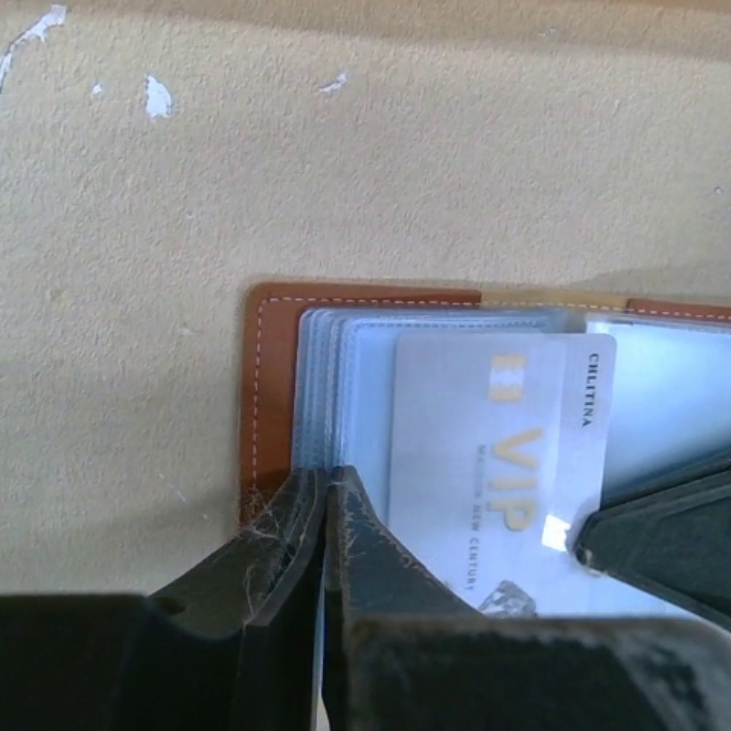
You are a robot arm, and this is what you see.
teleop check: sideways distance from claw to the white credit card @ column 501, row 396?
4.1 centimeters right

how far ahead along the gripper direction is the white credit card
1.9 centimeters

